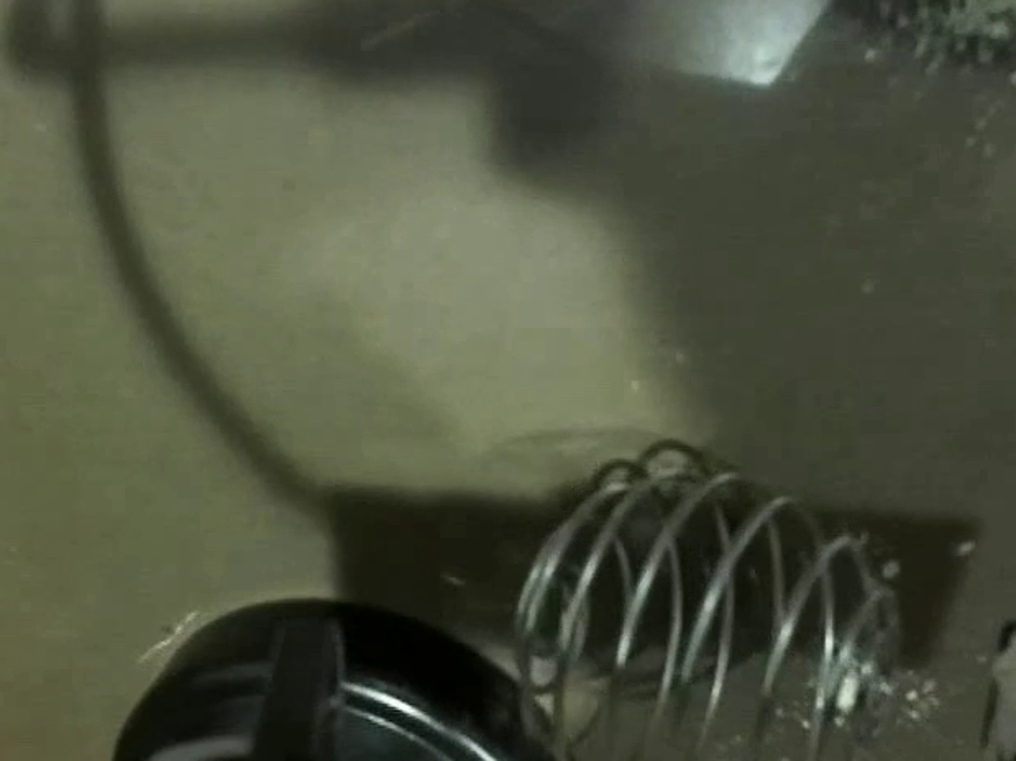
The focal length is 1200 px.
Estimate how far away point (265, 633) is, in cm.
21.4
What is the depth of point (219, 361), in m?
0.205
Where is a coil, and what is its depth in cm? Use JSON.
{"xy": [706, 614], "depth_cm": 19.8}
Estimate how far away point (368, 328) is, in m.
0.195
